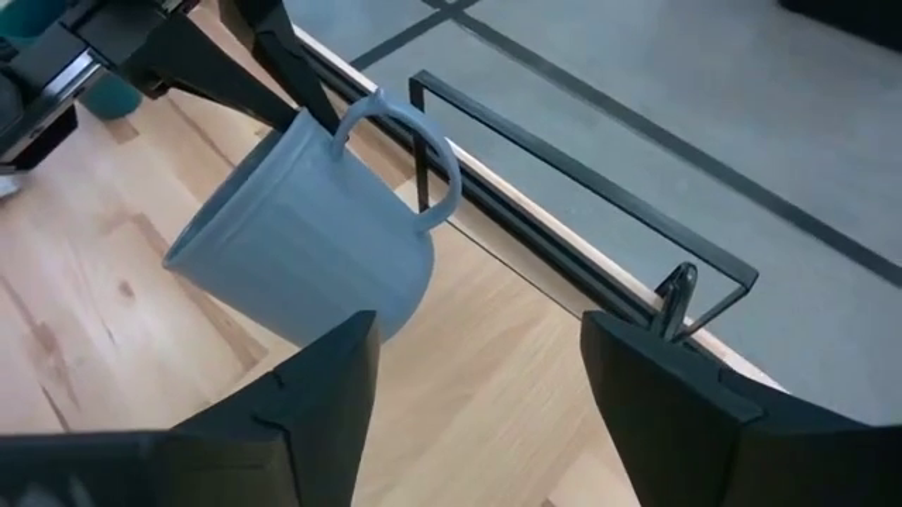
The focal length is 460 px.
Question: Judging by the camera view, is the blue-grey mug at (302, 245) farther away than 0.07 m from the gripper's fingertips, straight-line? Reply YES or NO.
Answer: YES

Question: To get the handle to the blue-grey mug, which way does it have to go in the frame: down or up?
Answer: Down

Question: Is the gripper to the left or right of the handle in the image?
Answer: Right

